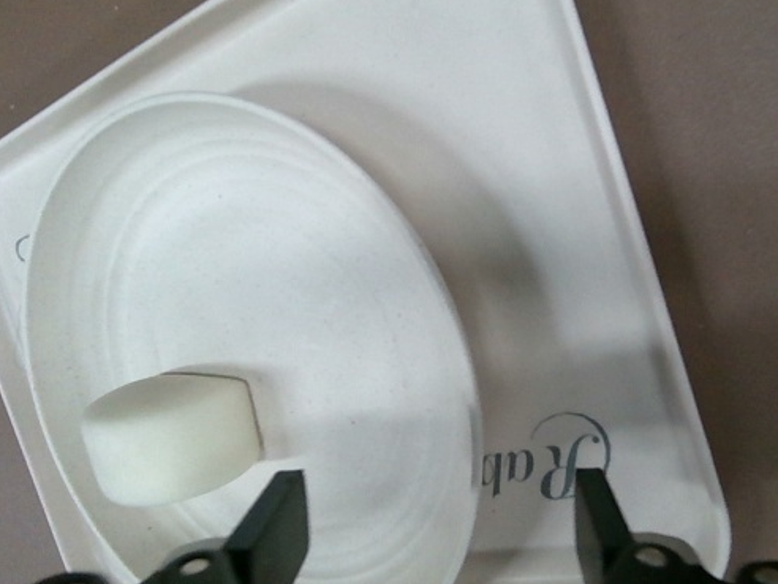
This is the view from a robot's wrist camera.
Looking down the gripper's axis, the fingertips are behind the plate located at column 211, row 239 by 0.07 m.
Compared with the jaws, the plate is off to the left.
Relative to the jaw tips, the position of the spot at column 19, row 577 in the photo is lower.
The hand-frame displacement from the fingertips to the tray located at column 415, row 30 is 0.01 m to the left, 0.13 m up and 0.04 m forward.
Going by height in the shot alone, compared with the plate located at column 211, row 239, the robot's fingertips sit lower.
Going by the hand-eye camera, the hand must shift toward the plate up.
